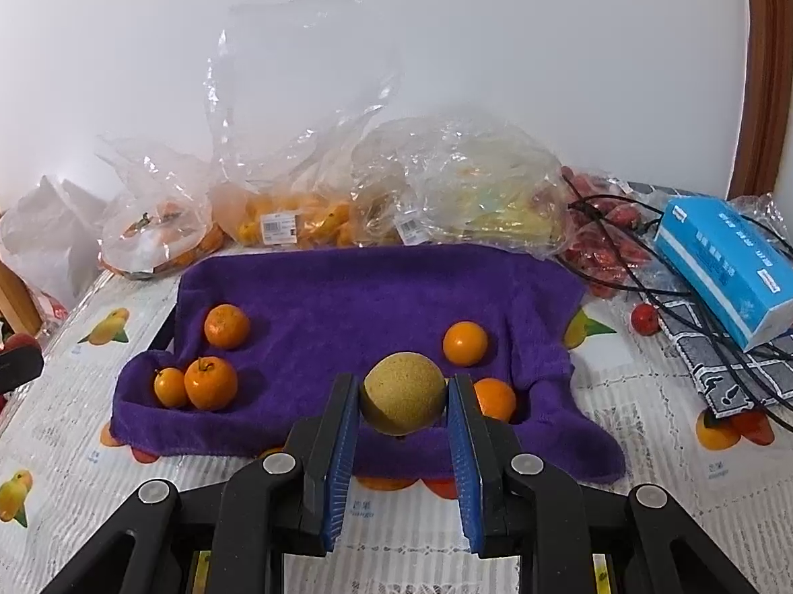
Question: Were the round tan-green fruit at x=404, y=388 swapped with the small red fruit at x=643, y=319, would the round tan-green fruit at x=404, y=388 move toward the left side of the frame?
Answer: no

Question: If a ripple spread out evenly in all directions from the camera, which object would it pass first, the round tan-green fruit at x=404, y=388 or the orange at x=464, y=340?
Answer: the round tan-green fruit

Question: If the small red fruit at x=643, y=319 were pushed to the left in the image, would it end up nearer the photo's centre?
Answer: yes

